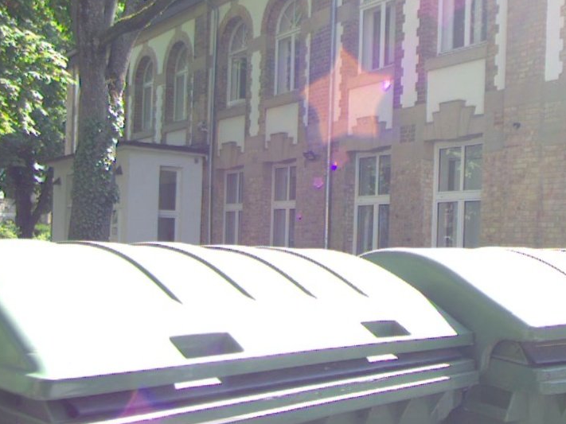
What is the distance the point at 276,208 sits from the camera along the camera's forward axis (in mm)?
17776

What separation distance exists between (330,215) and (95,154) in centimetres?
577

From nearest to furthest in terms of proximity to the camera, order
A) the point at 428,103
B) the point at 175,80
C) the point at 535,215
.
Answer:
the point at 535,215
the point at 428,103
the point at 175,80

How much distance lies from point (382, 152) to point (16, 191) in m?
28.3

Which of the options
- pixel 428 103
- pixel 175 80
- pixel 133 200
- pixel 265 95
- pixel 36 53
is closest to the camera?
pixel 428 103

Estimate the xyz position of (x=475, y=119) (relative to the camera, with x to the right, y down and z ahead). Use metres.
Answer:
(3.02, -1.38, 12.39)

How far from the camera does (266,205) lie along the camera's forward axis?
17.6 m

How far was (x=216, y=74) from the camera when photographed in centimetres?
1935

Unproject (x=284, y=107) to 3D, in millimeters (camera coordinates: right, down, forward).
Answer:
(32, -2124, 16837)

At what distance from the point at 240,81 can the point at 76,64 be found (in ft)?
33.1

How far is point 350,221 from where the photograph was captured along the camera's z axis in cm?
1523

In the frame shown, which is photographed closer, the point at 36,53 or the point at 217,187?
the point at 36,53

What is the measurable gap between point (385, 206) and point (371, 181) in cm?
83

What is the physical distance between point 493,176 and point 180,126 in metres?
10.7

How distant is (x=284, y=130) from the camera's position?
16.6 meters

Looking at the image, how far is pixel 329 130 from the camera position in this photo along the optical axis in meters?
15.4

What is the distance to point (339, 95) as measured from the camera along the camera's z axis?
15218mm

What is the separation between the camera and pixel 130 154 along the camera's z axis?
60.8 ft

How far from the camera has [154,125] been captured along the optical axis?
21.9 m

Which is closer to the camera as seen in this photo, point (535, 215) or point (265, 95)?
point (535, 215)

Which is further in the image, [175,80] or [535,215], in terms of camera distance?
[175,80]

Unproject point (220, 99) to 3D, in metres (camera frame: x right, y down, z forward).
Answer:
(-1.53, -2.65, 19.40)

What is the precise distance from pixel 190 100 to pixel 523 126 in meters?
10.5
